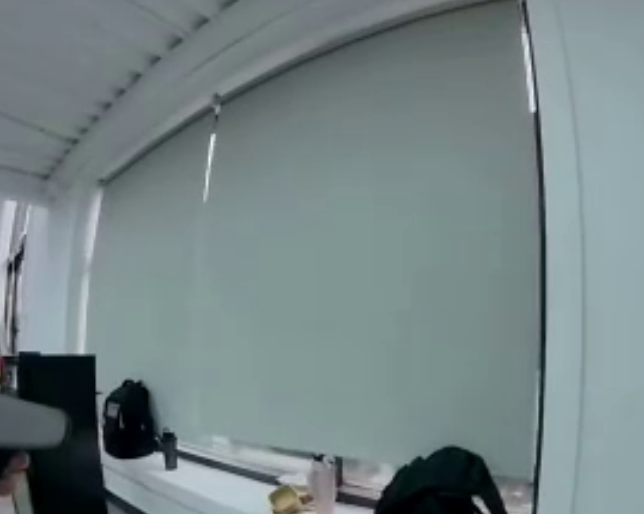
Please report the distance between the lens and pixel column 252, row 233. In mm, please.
1859 millimetres

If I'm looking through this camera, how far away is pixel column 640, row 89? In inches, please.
31.0 inches

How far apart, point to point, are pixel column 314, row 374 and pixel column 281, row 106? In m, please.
1.368 metres

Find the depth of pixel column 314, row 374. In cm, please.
144.4 centimetres

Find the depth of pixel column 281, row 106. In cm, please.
197.0 centimetres

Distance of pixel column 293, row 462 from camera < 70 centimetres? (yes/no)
no

